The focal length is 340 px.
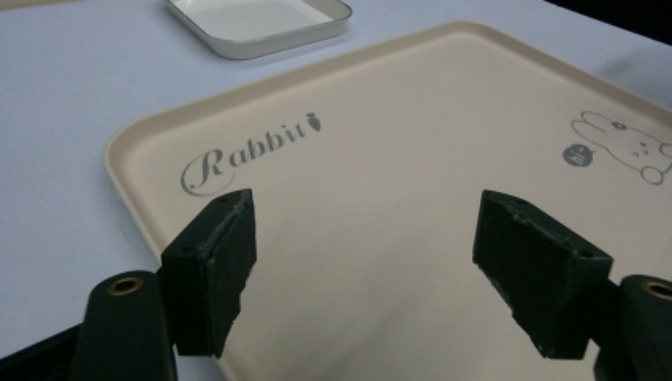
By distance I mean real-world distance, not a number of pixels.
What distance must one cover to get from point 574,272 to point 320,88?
23.3 cm

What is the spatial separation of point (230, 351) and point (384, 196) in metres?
0.114

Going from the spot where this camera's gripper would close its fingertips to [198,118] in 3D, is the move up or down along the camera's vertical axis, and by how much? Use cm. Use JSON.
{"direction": "up", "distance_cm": 5.4}

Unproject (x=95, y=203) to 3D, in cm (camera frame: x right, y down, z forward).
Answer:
(-12.6, 0.7, 17.9)

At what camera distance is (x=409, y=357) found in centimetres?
14.2

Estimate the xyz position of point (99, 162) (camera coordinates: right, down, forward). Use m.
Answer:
(-0.138, -0.016, 0.199)

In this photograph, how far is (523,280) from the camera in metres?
0.080

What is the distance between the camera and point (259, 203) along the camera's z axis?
0.621 feet

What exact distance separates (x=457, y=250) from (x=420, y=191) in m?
0.043

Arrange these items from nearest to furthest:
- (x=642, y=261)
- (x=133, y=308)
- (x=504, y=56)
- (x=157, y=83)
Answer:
1. (x=133, y=308)
2. (x=642, y=261)
3. (x=157, y=83)
4. (x=504, y=56)

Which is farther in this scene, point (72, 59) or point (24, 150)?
point (72, 59)

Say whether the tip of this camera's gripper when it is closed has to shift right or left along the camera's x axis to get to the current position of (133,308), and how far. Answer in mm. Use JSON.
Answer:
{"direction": "left", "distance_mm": 46}

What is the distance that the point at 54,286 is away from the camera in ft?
0.486

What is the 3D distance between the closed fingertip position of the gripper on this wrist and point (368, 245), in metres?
0.070

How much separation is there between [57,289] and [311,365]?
114 mm

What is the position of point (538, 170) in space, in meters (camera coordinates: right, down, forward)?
(0.138, -0.013, 0.231)

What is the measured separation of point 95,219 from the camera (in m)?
0.173

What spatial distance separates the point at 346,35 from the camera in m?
0.346

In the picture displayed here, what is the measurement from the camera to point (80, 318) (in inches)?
5.53

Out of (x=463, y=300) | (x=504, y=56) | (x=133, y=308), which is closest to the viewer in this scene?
(x=133, y=308)

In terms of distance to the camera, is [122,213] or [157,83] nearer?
[122,213]

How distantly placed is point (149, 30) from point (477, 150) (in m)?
0.302

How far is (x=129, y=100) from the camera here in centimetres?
24.1

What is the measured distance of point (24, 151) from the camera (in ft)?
0.653

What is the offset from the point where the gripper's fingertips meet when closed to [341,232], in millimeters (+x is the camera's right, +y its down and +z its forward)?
(-7, 16, 69)

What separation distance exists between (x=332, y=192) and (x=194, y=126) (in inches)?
4.08

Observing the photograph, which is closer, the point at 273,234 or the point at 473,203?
the point at 273,234
